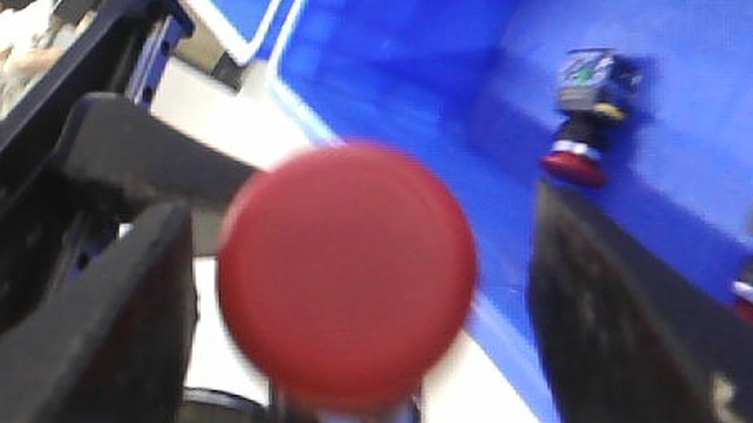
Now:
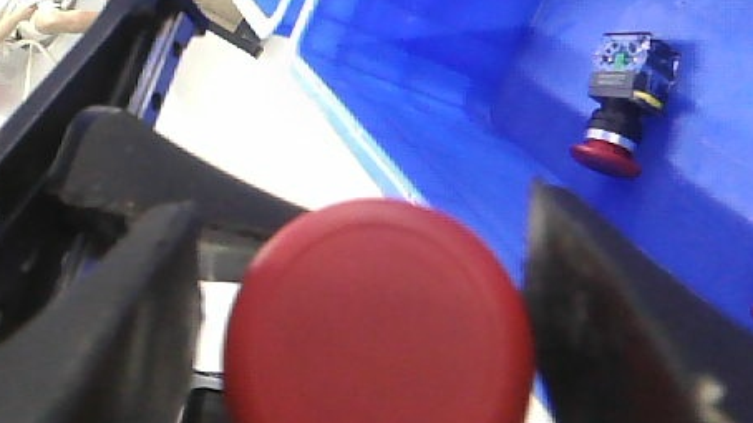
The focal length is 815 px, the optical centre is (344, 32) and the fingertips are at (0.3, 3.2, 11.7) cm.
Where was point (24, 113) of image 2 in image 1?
[26, 103]
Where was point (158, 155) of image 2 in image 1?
[153, 134]
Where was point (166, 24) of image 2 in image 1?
[156, 25]
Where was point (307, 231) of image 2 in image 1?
[290, 171]
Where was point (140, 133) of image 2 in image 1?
[136, 115]
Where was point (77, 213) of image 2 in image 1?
[78, 189]
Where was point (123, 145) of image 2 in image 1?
[121, 125]
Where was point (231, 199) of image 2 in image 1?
[220, 171]
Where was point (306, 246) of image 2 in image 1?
[289, 184]
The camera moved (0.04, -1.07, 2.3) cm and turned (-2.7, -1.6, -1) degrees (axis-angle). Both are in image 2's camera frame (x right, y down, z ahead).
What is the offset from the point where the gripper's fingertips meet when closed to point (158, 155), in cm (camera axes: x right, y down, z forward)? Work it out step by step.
Same point in image 1: (153, 134)
Lens distortion: small
With the camera's turn undone = (153, 134) rotated by (2.7, 1.6, 1) degrees = (176, 92)
Parallax in y = 92 - 155 = -63 px
Pixels from centre = 92 - 32 = 60 px
Depth = (focal length * move down - pixels from centre * move ahead) / parallax = (815 * (-1.07) - 60 * 2.3) / (-63) = (-872.05 - 138) / (-63) = -1010.05 / (-63) = 16.0 cm
Right of the camera = (x - centre x) * depth / focal length = (158 - 344) * 16.0 / 815 = -3.7 cm
Down from the camera = (y - centre y) * depth / focal length = (155 - 32) * 16.0 / 815 = 2.4 cm
From the fingertips = (right, down, depth) - fingertips = (-3.7, 2.4, 16.0) - (0.3, 3.2, 11.7) = (-4.0, -0.8, 4.3) cm
Between the fingers? no
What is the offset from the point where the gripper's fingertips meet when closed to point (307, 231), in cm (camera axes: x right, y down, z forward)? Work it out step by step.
Same point in image 1: (290, 171)
Lens distortion: small
With the camera's turn undone = (290, 171) rotated by (2.7, 1.6, 1) degrees = (311, 131)
Parallax in y = 131 - 231 = -100 px
Pixels from centre = 131 - 32 = 99 px
Depth = (focal length * move down - pixels from centre * move ahead) / parallax = (815 * (-1.07) - 99 * 2.3) / (-100) = (-872.05 - 227.7) / (-100) = -1099.75 / (-100) = 11.0 cm
Right of the camera = (x - centre x) * depth / focal length = (307 - 344) * 11.0 / 815 = -0.5 cm
Down from the camera = (y - centre y) * depth / focal length = (231 - 32) * 11.0 / 815 = 2.7 cm
From the fingertips = (right, down, depth) - fingertips = (-0.5, 2.7, 11.0) - (0.3, 3.2, 11.7) = (-0.8, -0.5, -0.7) cm
Between the fingers? yes
